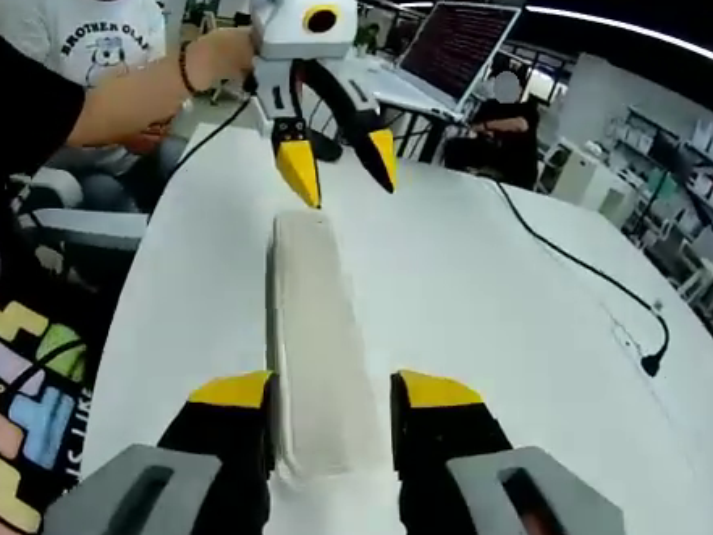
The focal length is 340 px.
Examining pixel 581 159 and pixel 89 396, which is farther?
pixel 581 159

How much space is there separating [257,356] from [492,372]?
0.195m

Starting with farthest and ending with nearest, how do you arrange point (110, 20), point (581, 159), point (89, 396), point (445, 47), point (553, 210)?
point (581, 159)
point (553, 210)
point (445, 47)
point (110, 20)
point (89, 396)

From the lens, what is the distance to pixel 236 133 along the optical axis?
504mm

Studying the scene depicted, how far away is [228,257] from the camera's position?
0.931 ft

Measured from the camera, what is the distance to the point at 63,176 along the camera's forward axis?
0.435 m

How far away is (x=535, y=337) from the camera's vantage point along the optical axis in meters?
0.330

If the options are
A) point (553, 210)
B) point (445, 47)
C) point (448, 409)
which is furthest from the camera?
point (553, 210)

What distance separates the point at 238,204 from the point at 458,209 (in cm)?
34.3

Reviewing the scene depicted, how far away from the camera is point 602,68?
3.619 meters

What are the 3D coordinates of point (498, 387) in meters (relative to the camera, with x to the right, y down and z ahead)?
(0.122, 0.105, 0.263)

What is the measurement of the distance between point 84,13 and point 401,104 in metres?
0.632

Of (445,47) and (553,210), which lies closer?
(445,47)

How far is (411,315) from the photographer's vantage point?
302 millimetres

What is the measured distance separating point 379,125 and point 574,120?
5682mm

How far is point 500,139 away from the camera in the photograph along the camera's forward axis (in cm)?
209.0

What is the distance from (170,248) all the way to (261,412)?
23.1 cm

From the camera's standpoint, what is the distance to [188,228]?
11.56 inches

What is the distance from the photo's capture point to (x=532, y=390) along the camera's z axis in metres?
0.268

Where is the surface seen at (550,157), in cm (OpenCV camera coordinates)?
(205.8, -107.8, 302.5)

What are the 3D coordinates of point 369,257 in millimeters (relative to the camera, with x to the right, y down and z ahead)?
(13, -10, 351)

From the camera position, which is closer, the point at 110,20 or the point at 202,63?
the point at 202,63

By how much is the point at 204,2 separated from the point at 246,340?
5069mm
